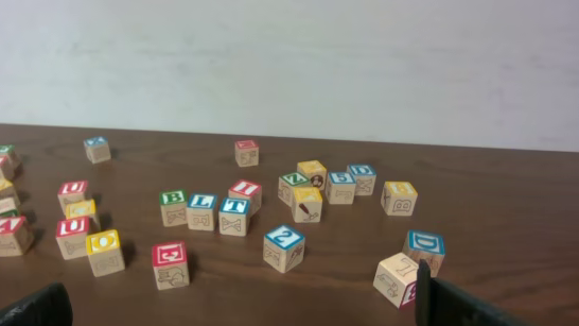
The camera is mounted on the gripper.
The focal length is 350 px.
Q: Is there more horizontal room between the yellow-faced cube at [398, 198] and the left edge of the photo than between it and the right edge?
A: yes
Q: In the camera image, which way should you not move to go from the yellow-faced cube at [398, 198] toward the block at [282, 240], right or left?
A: right
